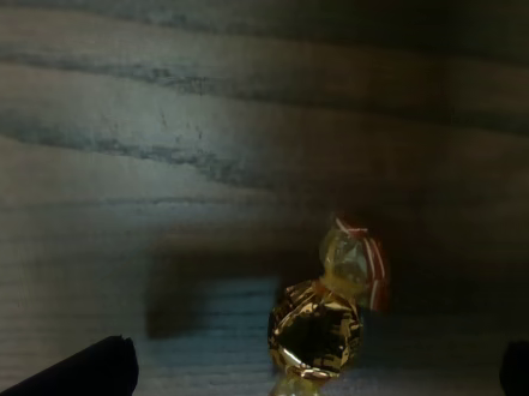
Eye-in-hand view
- tool tip to the gold-wrapped candy seen at x=316, y=324: 1 cm
